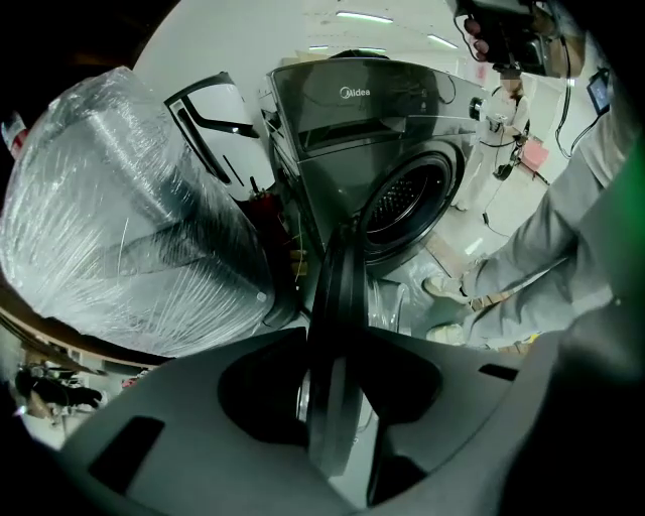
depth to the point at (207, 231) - 13 inches
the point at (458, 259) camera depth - 34 inches
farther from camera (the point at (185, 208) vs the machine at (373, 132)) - The point at (185, 208)
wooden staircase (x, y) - No wooden staircase visible
